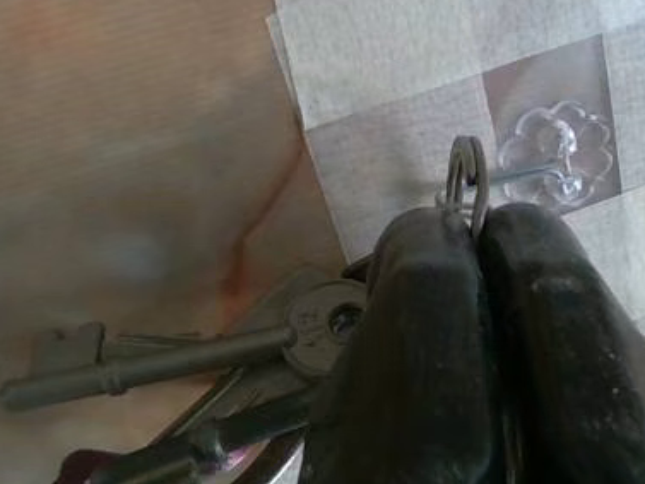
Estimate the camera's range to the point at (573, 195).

5.7 inches

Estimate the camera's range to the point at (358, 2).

4.9 inches

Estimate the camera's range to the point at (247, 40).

5.0 inches

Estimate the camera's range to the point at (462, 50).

5.1 inches

